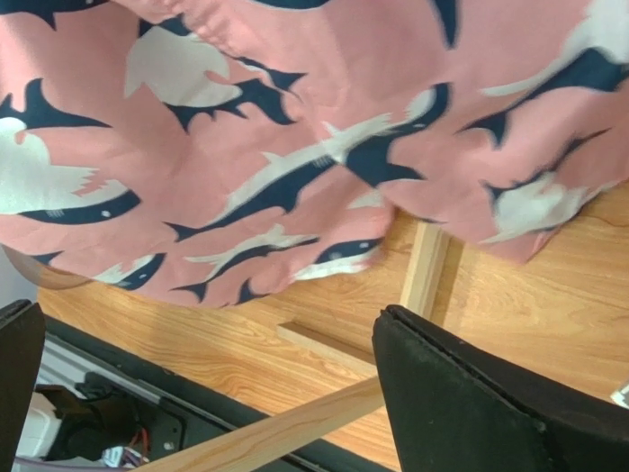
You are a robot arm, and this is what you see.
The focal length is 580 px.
How far away from the viewer does the spot at pixel (250,405) sit?
A: 64.8 centimeters
B: 159.1 centimeters
C: 101.5 centimeters
Answer: A
Is it more than 40 centimeters from the camera to the spot at pixel (418,276)?
A: Yes
B: No
Answer: A
What distance separates the spot at pixel (194,439) from the camera?
A: 68.0 centimeters
B: 42.5 centimeters
Answer: A
So how far away from us is the spot at pixel (516,323) in this picture?
A: 50.7 centimeters
B: 132.0 centimeters
C: 81.8 centimeters
Answer: A
At what distance from the camera does the spot at pixel (30,139) appear?
A: 26.6 centimeters
B: 18.3 centimeters
Answer: A
So how far is the spot at pixel (418,276) from the spot at pixel (22,141)?
A: 4.1 centimeters
B: 8.5 centimeters
C: 36.7 centimeters
D: 17.7 centimeters
Answer: C
distance from camera to the spot at pixel (30,62)?
A: 44.1 centimeters
B: 23.5 centimeters
C: 82.7 centimeters
Answer: B
How far away from the viewer does the spot at pixel (22,141) sit?
A: 16.2 centimeters
B: 26.5 centimeters
C: 43.6 centimeters
Answer: B
